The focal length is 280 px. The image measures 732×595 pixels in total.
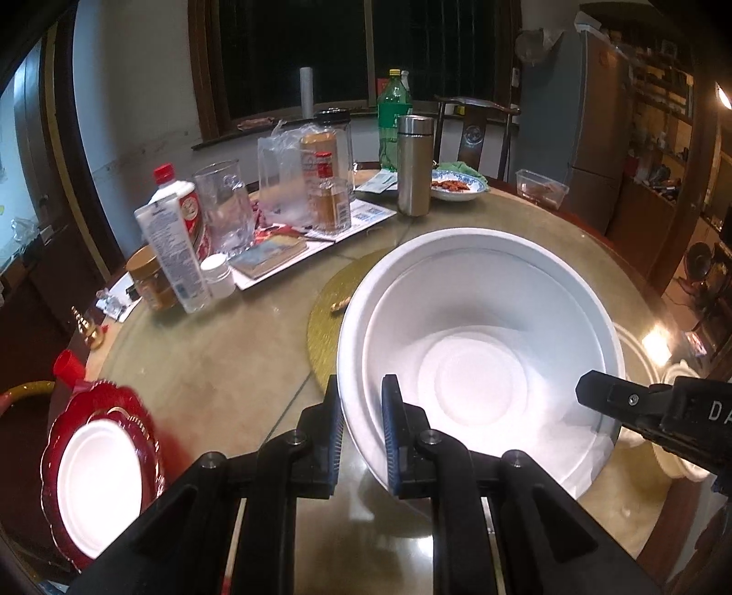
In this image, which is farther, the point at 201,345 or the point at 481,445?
the point at 201,345

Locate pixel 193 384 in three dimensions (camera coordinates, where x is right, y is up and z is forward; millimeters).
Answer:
(-200, -87, 282)

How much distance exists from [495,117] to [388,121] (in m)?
0.974

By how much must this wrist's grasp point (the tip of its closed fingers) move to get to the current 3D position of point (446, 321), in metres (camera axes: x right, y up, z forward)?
(0.051, 0.028, 0.037)

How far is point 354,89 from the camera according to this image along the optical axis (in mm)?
1193

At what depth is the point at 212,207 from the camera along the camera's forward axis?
14.15 inches

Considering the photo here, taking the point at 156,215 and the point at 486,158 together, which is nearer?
the point at 156,215

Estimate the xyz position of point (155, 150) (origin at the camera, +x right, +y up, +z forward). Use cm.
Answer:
(-113.7, 87.8, 104.8)

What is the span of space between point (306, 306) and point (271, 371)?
0.106 meters

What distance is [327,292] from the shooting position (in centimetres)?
35.7

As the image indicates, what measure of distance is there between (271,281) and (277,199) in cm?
14.1

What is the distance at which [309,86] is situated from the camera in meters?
1.067

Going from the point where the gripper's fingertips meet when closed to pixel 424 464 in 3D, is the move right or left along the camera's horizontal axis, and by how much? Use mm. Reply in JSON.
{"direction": "right", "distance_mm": 18}

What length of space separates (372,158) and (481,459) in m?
1.641

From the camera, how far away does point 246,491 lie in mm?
62

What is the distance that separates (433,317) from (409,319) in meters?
0.018

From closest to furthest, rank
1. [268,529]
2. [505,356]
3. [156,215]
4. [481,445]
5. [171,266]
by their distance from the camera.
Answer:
[268,529] → [481,445] → [505,356] → [156,215] → [171,266]

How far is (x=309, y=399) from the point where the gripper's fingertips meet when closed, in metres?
0.160

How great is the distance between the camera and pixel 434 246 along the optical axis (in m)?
0.146

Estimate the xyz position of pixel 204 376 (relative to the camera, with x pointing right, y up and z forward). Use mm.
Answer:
(-187, -78, 290)

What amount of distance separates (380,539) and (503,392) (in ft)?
0.507

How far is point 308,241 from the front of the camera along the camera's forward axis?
44.0 centimetres

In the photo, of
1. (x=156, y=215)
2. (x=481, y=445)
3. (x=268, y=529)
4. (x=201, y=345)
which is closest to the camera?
(x=268, y=529)

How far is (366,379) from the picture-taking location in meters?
0.113

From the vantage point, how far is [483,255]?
15.3 centimetres

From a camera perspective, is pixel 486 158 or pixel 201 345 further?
pixel 486 158

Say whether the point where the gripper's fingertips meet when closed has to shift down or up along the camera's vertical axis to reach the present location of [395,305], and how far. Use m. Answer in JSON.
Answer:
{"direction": "up", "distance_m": 0.037}
